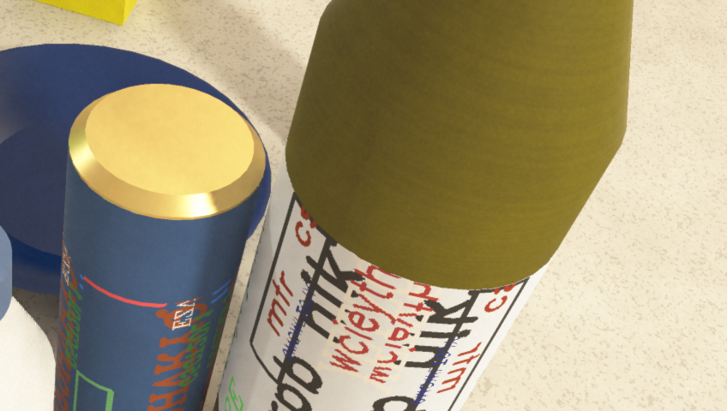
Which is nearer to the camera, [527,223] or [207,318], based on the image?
[527,223]

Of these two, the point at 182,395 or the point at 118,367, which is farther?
the point at 182,395

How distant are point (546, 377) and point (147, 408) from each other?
0.185 meters

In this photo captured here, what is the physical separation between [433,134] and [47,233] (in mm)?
244

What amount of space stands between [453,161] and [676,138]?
0.421 metres

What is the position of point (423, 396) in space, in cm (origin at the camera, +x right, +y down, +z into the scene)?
(1.6, 5.2, 24.3)

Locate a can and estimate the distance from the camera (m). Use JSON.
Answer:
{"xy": [151, 247], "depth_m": 0.237}

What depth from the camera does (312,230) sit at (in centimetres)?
21.6

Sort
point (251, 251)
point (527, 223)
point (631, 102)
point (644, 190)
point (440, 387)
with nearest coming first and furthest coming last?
point (527, 223) < point (440, 387) < point (251, 251) < point (644, 190) < point (631, 102)

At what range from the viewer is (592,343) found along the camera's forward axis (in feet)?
1.380

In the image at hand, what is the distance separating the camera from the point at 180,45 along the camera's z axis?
49.8 centimetres

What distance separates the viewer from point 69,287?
26.5cm

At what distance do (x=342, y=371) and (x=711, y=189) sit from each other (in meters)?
0.370

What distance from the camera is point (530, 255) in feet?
0.689

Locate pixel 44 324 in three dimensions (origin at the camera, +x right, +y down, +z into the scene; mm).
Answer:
(-124, 46, 350)

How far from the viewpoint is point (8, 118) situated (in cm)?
41.3

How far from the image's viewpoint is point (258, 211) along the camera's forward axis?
39.3cm

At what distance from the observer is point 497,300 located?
219 millimetres
